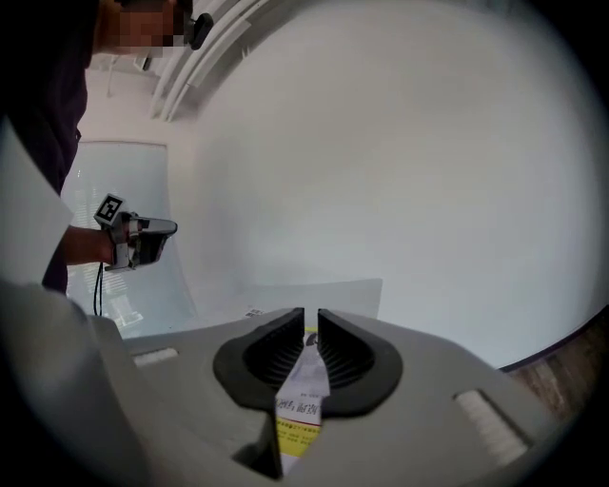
Does the spot at pixel (395, 226) lie beyond 40 inches of the camera? (yes/no)
=> no
Is the spot at pixel (346, 126) or the spot at pixel (242, 142) the nearer one? Reply in plain English.
=> In this photo, of the spot at pixel (346, 126) and the spot at pixel (242, 142), the one closer to the camera is the spot at pixel (346, 126).
Farther one, the spot at pixel (362, 179) or the spot at pixel (422, 196)? Reply in plain English.
=> Of the spot at pixel (362, 179) and the spot at pixel (422, 196), the more remote from the camera is the spot at pixel (362, 179).
please estimate depth for the spot at pixel (236, 181)
Measure in inches. Reply in plain English.
=> The spot at pixel (236, 181) sits 29.1 inches from the camera.
Say the depth of the spot at pixel (315, 136). Measure in inches. Reply in plain English.
=> The spot at pixel (315, 136) sits 19.8 inches from the camera.
I want to know how far the spot at pixel (236, 181) is from the spot at pixel (346, 126). Measure in inches. Reply in plain English.
=> Measured point to point, the spot at pixel (236, 181) and the spot at pixel (346, 126) are 24.7 inches apart.
